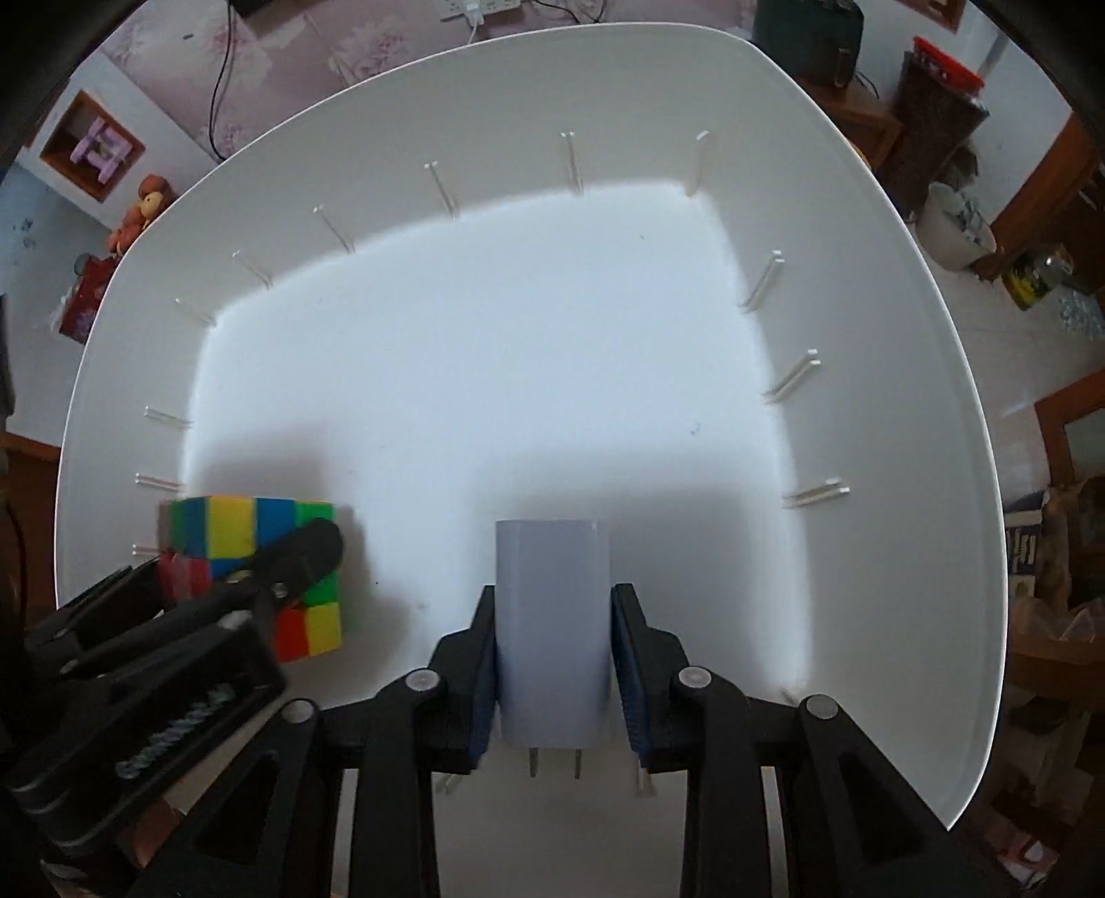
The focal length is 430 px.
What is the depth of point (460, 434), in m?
0.149
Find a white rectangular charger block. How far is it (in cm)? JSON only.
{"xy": [550, 566], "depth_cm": 9.5}
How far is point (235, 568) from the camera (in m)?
0.096
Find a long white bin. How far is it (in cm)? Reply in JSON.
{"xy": [504, 319], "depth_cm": 15.4}
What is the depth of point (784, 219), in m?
0.105
